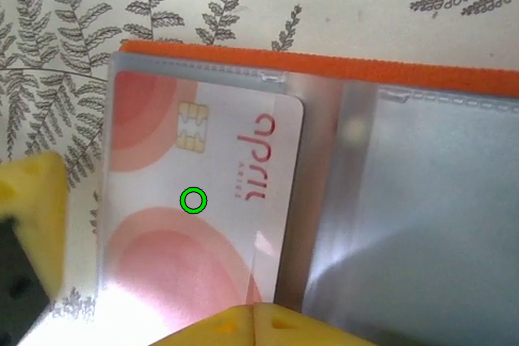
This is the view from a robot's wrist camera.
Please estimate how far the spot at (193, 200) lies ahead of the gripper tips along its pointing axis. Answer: About 2.0 cm
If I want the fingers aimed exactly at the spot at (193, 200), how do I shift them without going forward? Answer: Left by 1.4 cm / up by 2.1 cm
